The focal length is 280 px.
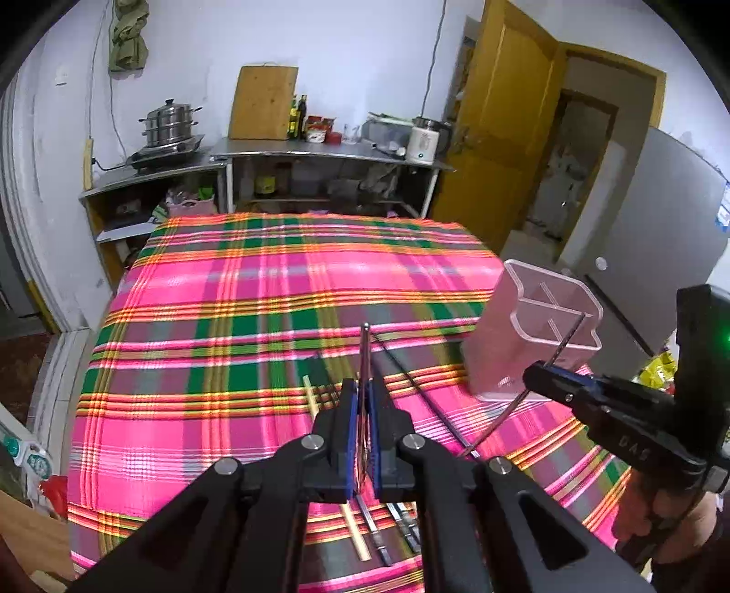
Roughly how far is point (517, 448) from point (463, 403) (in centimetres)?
8.8

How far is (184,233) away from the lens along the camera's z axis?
0.468 metres

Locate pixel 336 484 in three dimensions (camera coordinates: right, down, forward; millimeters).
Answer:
(-7, 48, 68)

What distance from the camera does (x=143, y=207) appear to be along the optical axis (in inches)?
37.91

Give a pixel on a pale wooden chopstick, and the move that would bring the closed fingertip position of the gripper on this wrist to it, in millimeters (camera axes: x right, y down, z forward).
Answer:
[310, 391], offset (-52, 46, 152)

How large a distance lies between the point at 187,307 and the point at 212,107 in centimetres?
140.3

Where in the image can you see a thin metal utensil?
(365,351)

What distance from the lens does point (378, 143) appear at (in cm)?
135.5

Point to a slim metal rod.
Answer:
(562,346)

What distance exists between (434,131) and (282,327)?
1288mm

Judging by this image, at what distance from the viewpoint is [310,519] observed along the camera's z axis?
18.8cm

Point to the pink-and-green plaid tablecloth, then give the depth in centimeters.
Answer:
(228,319), 33.2 centimeters

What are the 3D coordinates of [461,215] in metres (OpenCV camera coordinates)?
(0.643, -0.629, 1.636)

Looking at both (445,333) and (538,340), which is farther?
(445,333)

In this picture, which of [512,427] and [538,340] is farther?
[512,427]

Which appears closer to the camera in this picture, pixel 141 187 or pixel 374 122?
pixel 141 187

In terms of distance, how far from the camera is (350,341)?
1.127 feet

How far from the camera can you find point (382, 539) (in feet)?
0.601

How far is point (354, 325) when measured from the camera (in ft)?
1.187

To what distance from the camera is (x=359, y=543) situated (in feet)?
0.583

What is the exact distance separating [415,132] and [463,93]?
0.415 m
